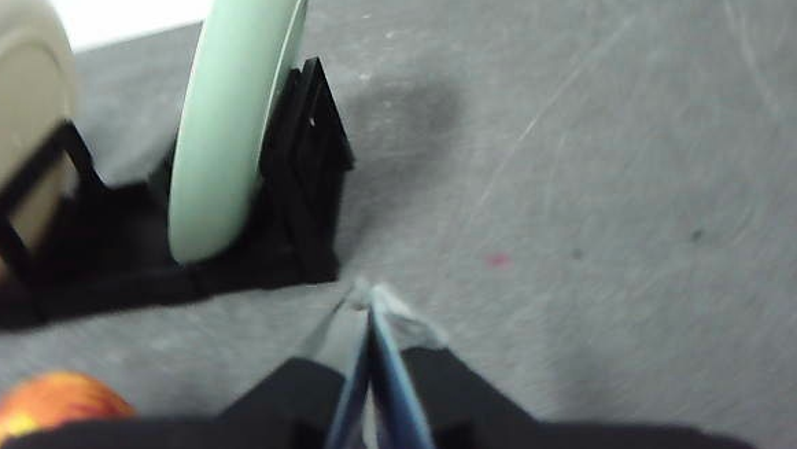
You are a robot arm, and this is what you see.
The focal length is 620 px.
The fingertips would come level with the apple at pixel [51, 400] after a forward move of 6.1 centimeters.
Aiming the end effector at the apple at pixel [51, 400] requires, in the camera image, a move down.
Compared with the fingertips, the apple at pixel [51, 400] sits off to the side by 11.3 centimeters to the left.
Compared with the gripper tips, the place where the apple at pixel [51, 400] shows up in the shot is lower.
